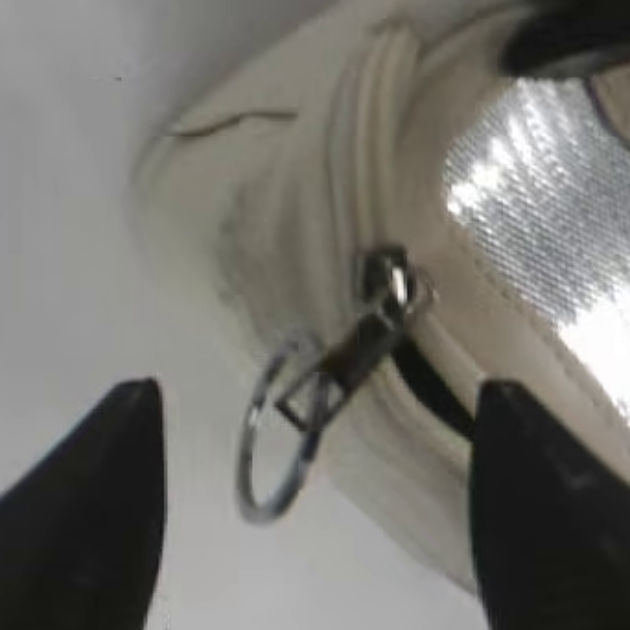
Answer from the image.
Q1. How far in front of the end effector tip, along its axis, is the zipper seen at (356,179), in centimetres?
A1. Approx. 2.0 centimetres.

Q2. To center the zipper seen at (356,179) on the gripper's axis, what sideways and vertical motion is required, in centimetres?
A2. Right: 0.5 centimetres, then up: 3.2 centimetres.

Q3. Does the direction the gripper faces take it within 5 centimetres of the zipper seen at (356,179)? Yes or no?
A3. Yes.

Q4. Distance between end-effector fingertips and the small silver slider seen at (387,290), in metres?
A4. Approximately 0.025 metres.

